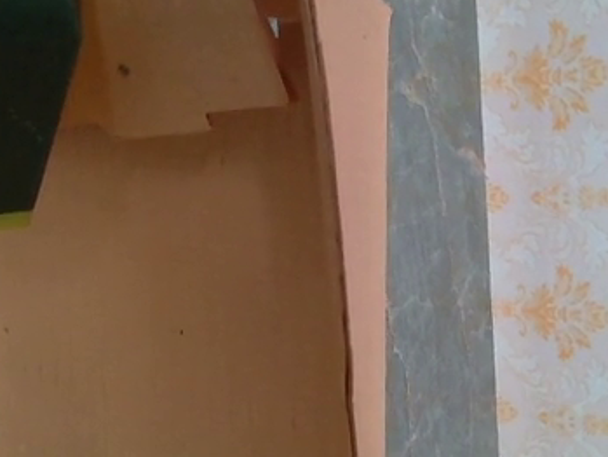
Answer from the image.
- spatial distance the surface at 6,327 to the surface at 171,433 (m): 0.04
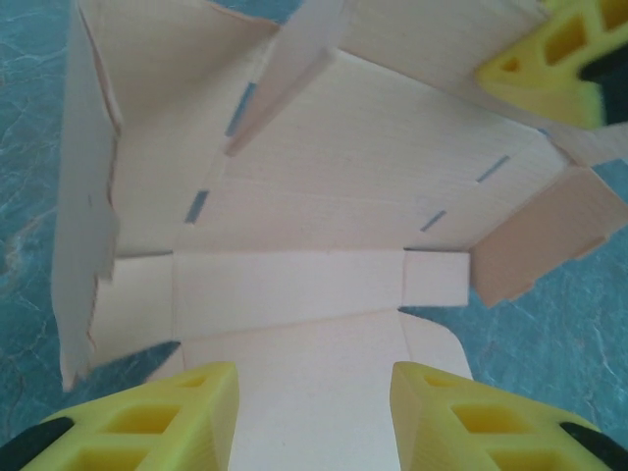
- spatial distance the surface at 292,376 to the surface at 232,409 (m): 0.11
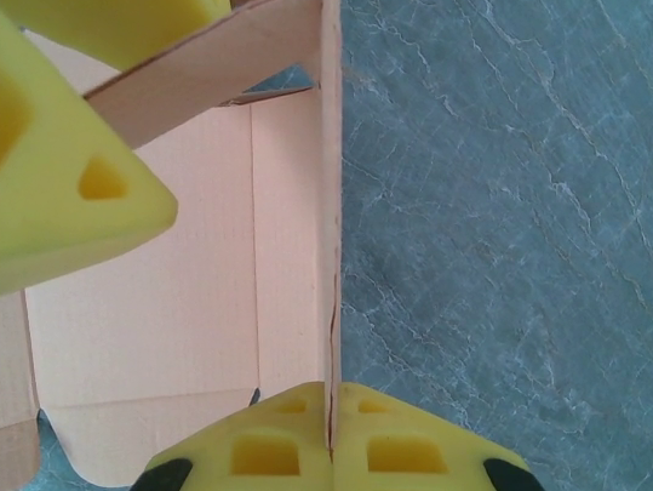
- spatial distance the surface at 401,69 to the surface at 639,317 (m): 0.23
